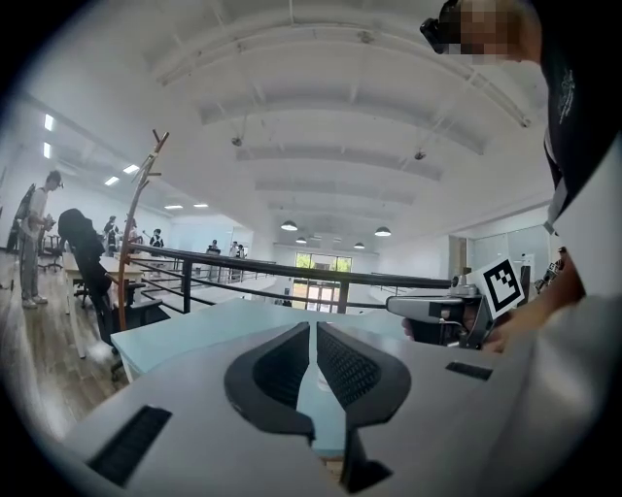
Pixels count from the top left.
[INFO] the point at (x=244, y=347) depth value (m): 0.07
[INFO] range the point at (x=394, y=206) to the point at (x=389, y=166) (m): 2.03
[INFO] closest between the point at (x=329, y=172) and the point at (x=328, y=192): point at (x=329, y=172)
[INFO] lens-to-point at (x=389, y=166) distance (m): 3.26
